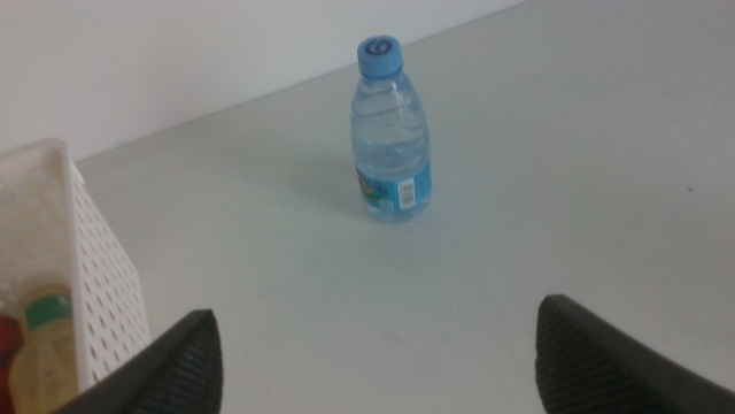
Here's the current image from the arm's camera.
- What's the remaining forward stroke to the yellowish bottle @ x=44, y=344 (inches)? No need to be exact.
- Estimated 8in.
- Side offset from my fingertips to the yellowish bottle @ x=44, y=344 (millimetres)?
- 230mm left, more or less.
